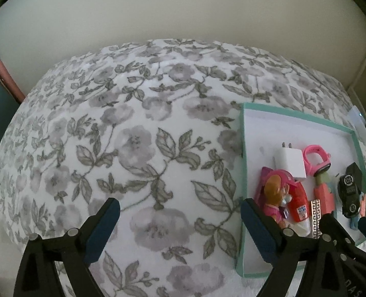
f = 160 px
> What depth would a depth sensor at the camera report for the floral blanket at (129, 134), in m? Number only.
0.240
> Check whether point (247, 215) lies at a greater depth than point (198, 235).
No.
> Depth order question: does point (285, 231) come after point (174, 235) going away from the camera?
No.
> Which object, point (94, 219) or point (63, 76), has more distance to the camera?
point (63, 76)
